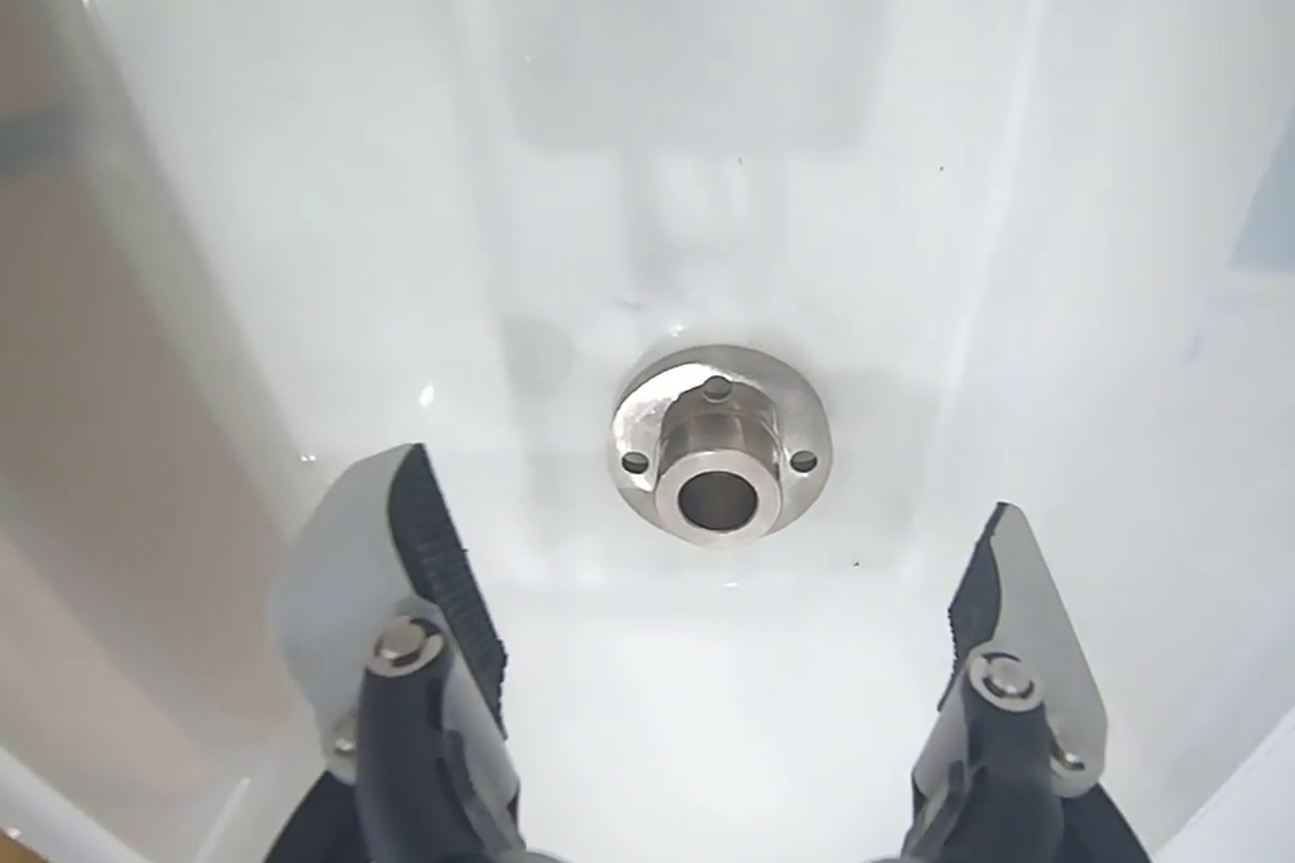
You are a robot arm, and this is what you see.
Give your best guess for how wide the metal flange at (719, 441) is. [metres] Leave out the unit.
0.055

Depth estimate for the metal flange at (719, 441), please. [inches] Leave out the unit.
5.5

